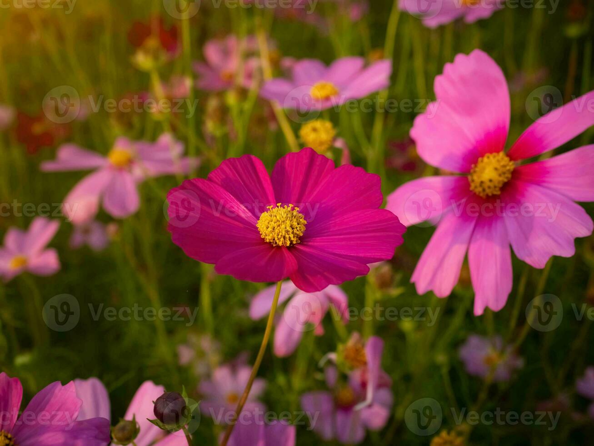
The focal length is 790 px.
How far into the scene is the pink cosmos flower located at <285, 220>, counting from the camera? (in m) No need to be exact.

0.23m.

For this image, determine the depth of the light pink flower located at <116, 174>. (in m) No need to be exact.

0.39m.

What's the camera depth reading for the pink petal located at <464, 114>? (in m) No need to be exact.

0.26m.

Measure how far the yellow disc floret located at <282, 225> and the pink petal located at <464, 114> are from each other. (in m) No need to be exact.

0.07m.

